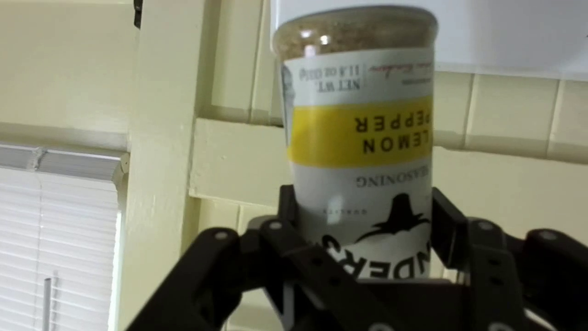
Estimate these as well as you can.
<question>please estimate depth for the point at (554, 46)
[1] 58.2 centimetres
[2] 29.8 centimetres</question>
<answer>2</answer>
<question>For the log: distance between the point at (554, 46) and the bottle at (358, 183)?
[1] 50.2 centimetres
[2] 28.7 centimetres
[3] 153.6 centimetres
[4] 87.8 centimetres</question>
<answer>2</answer>
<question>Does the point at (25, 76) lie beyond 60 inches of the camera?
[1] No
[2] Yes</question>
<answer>1</answer>
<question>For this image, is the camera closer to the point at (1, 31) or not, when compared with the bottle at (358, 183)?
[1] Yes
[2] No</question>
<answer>2</answer>
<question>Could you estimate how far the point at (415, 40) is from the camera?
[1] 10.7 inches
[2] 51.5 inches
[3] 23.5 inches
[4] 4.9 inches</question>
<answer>4</answer>
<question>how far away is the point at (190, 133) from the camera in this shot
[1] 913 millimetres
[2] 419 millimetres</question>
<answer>2</answer>
